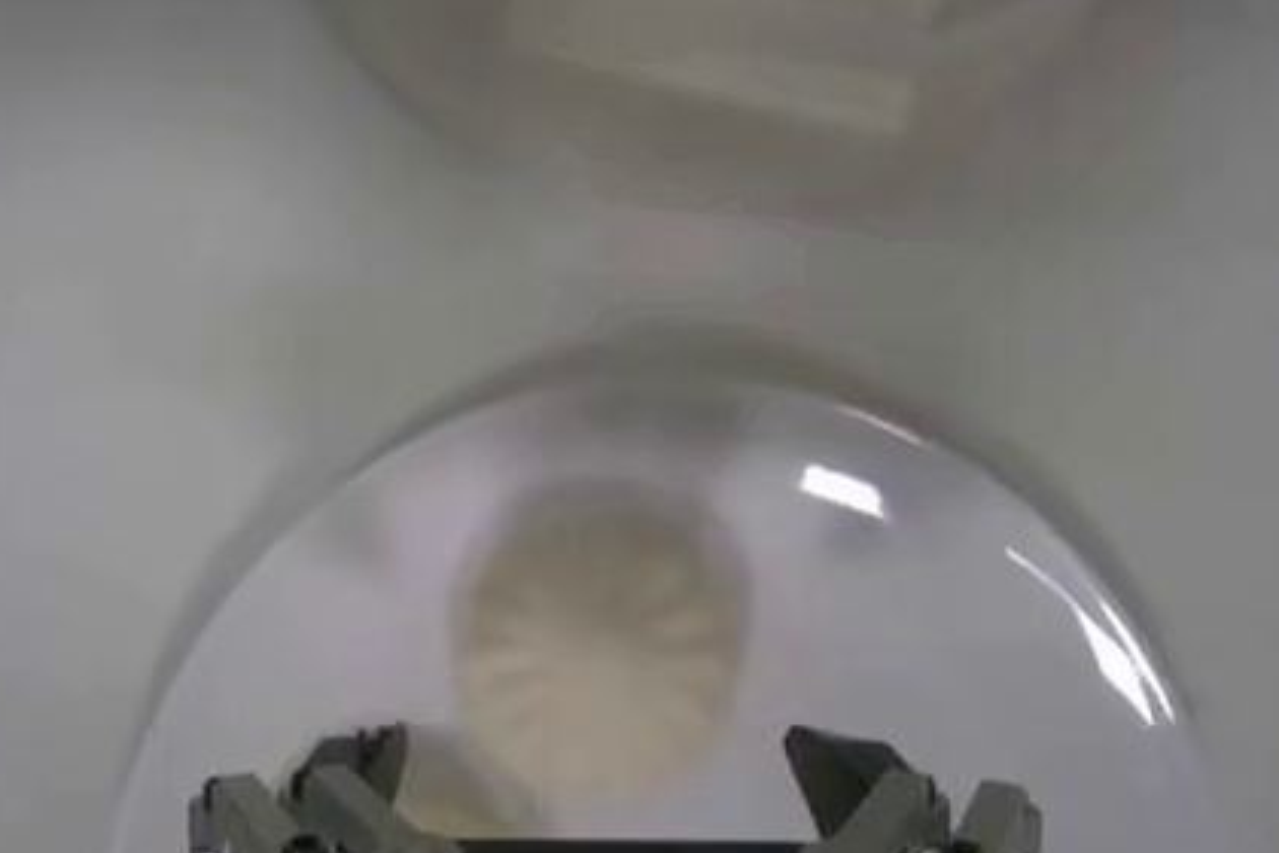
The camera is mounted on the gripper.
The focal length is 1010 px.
The pleated baozi — how wide is it in reality in mm? Just the number.
85
Report the depth value at the pleated baozi. Report lengths in mm. Just the number.
295
